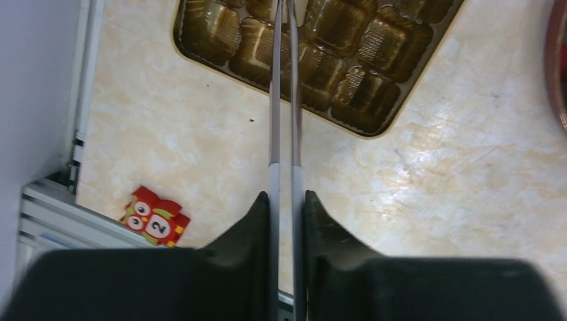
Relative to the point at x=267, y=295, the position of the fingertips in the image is higher.
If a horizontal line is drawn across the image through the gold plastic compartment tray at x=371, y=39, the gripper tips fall below it.
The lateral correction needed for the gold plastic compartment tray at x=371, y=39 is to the right.
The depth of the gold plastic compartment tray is 238 mm.
